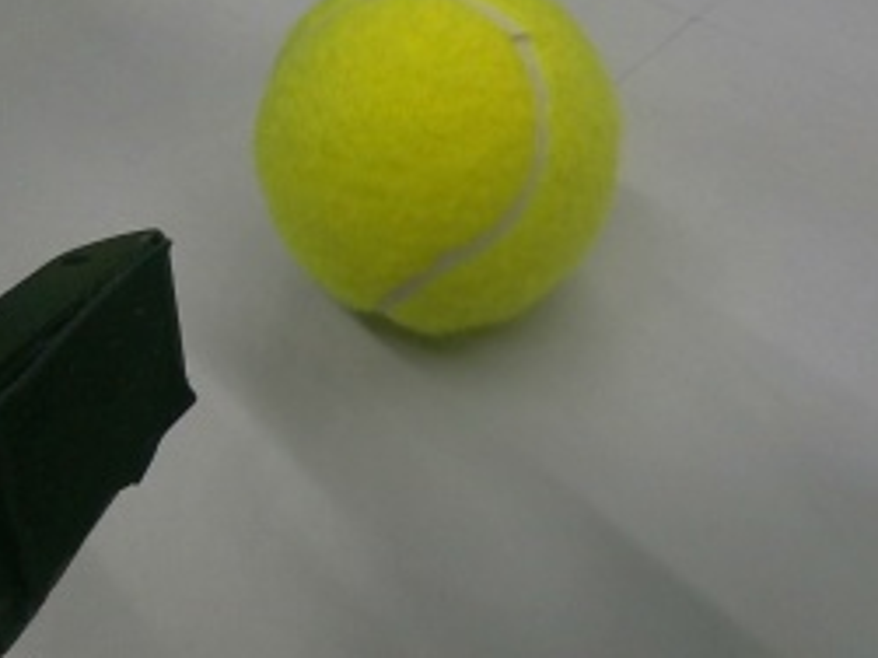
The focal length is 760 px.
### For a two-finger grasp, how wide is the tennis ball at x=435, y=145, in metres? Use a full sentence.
A grasp on the tennis ball at x=435, y=145 requires a jaw opening of about 0.062 m.

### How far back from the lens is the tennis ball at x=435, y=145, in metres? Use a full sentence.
The range from the camera to the tennis ball at x=435, y=145 is 0.112 m.

